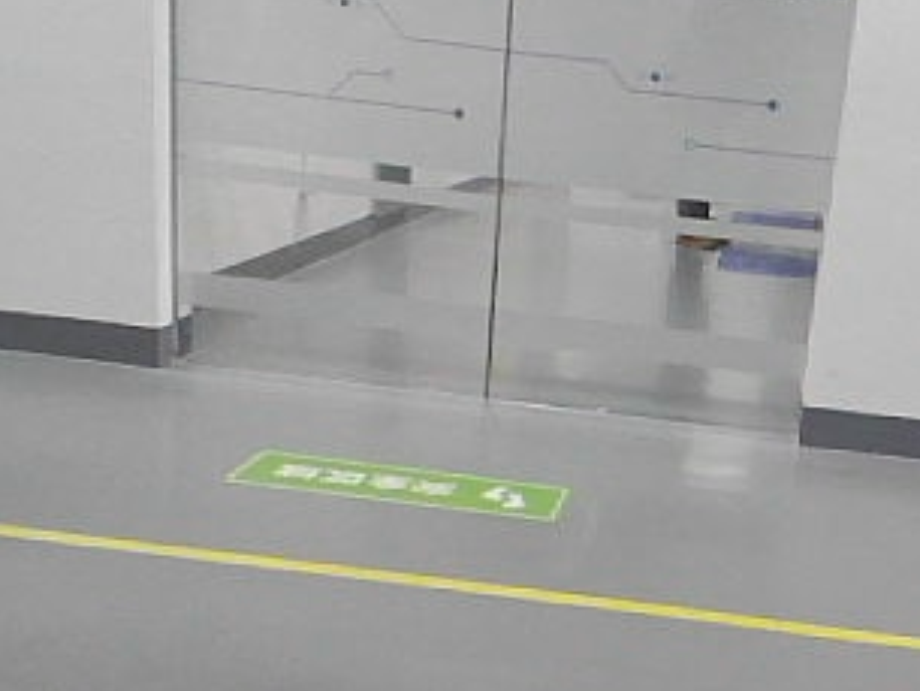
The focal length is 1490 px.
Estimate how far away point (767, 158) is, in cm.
403.7
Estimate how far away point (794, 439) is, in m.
4.23
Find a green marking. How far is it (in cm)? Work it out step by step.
Pixel: (279, 472)
Endpoints: (241, 464), (561, 504)
Span in pixels = sqrt((561 - 241)^2 + (504 - 464)^2) = 322 px
Physical span: about 75.0 cm
Depth = focal length * physical span / span in pixels = 1490 * 75.0 / 322 = 347.0 cm
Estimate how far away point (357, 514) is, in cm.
320.8
